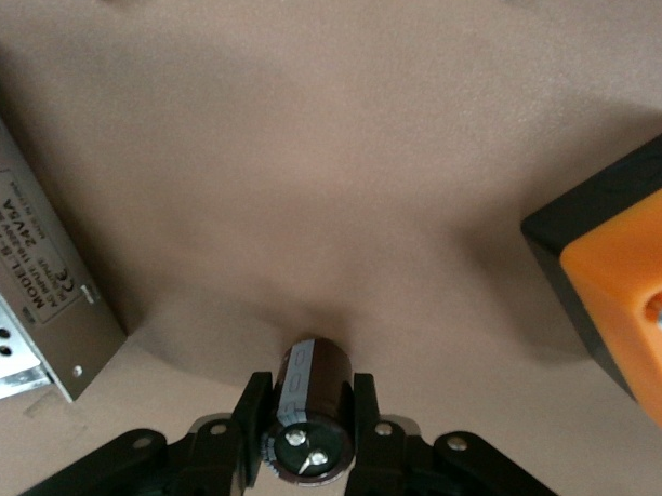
the capacitor seen at [309, 415] depth estimate (inches):
4.9
farther from viewpoint the spot at pixel [136, 387] vs the spot at pixel [412, 178]:
spot at pixel [136, 387]
the spot at pixel [424, 373] vs the spot at pixel [17, 8] closest:
spot at pixel [17, 8]
